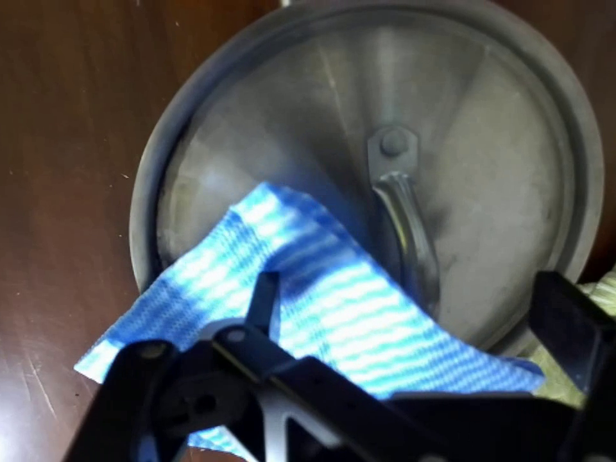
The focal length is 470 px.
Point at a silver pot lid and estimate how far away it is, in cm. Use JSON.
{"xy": [342, 69], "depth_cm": 16.4}
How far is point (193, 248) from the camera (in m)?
0.19
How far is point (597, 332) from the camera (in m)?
0.12
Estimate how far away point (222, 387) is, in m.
0.11
